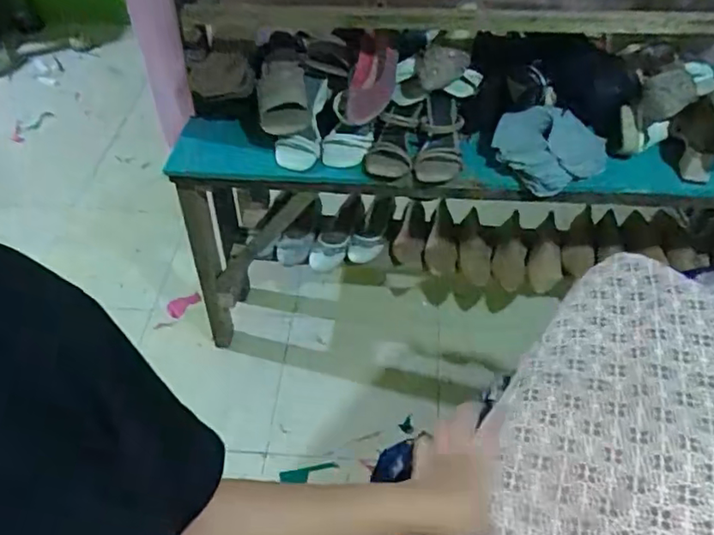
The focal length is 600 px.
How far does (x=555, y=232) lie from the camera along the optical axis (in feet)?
5.278

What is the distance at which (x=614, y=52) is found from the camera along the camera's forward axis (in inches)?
45.92

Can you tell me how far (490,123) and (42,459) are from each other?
1.086m

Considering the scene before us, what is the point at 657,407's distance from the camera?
605 millimetres

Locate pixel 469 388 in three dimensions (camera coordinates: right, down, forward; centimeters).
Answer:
(28.3, 30.5, 151.2)

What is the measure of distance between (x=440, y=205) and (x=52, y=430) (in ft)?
4.215

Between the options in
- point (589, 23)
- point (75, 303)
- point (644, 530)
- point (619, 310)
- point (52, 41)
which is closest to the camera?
point (75, 303)

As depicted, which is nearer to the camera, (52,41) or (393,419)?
(393,419)

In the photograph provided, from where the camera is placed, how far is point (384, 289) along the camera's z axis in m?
1.755

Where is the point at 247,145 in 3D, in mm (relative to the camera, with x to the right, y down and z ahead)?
(-211, -235, 1159)

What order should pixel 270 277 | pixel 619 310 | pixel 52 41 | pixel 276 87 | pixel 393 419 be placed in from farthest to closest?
pixel 52 41
pixel 270 277
pixel 393 419
pixel 276 87
pixel 619 310

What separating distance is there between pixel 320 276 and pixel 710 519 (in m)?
1.335

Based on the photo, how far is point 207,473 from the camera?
1.190ft

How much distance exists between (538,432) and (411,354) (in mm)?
1003

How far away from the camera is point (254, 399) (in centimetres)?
154.6

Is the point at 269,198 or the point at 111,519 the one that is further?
the point at 269,198

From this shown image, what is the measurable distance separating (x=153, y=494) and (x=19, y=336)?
0.400 feet

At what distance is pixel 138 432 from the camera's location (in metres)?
0.360

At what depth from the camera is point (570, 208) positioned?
151.5 cm

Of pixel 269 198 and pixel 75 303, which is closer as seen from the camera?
pixel 75 303

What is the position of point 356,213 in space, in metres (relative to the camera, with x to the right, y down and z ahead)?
(-0.001, -0.135, 1.514)

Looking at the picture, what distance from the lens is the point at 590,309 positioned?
2.470 feet

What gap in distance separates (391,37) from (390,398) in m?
0.863
